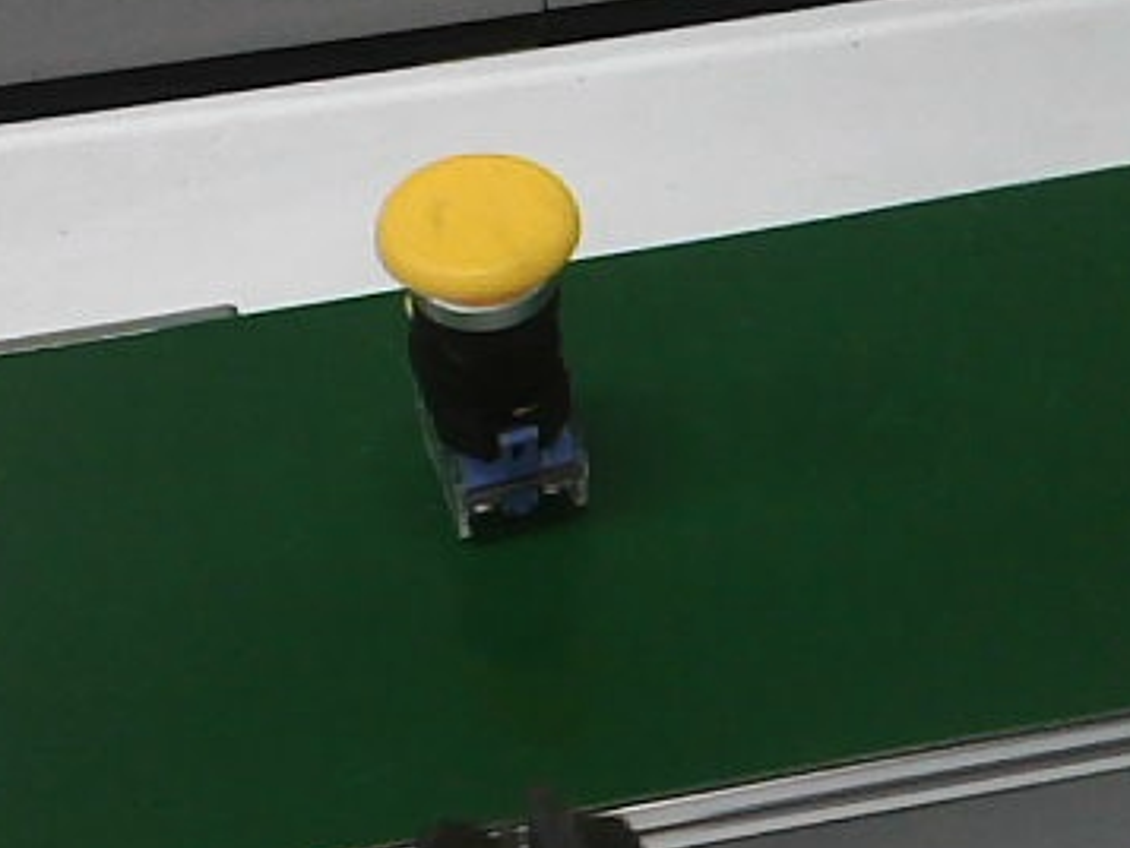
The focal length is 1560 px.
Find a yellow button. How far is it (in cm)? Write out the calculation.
Position in the image: (482, 226)
Edge pixels: (378, 230), (577, 230)
Span in pixels = 577 - 378 = 199 px
True span ~ 3.6 cm
Depth = focal length * true span / span in pixels = 1560 * 3.6 / 199 = 28.2 cm
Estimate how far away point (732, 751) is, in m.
0.301
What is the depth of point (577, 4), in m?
0.552
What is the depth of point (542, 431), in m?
0.318
